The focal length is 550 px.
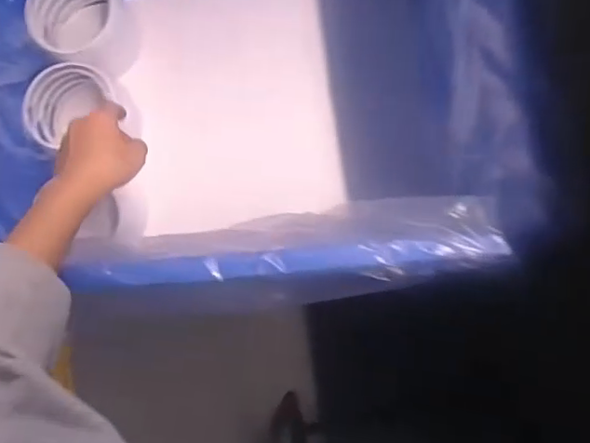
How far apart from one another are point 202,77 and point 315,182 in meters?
0.217

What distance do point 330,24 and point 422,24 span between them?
0.401 feet

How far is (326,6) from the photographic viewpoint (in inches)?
26.40

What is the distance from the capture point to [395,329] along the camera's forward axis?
0.776 m

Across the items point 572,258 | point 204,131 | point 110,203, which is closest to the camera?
point 110,203

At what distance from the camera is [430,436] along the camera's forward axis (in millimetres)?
746

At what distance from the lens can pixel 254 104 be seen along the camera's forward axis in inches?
30.19

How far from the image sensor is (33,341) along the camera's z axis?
335mm

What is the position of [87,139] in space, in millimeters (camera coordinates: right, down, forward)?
(-170, -68, 433)

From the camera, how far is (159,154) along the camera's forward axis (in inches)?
28.22

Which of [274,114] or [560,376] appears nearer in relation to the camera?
[560,376]

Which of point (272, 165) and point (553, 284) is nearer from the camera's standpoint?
point (553, 284)

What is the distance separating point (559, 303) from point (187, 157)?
1.617 ft

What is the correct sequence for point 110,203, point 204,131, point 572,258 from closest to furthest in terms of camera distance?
point 110,203
point 572,258
point 204,131

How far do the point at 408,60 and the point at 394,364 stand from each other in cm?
40.2

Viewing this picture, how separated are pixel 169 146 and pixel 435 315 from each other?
42.2cm

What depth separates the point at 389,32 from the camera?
62.7 centimetres

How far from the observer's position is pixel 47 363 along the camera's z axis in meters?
0.350

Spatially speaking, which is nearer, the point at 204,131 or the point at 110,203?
the point at 110,203

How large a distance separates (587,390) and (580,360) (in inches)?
1.28

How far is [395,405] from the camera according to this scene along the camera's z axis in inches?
30.13

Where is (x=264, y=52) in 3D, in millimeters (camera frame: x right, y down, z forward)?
(-44, -236, 753)

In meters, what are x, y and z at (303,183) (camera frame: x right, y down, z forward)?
(0.010, -0.056, 0.792)
